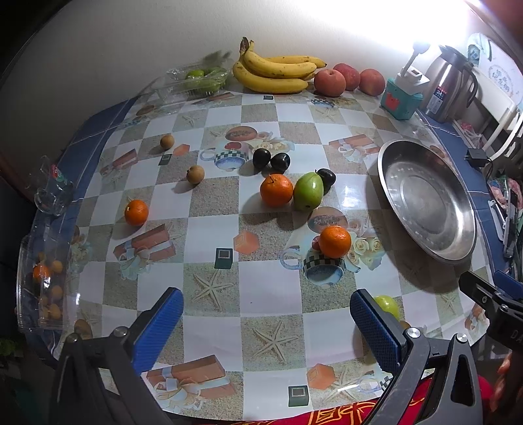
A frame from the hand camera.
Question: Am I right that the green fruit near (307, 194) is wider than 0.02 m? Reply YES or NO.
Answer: YES

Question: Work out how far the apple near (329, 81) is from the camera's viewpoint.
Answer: 0.333 m

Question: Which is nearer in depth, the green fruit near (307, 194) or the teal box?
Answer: the green fruit

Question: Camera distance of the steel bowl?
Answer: 0.265 m

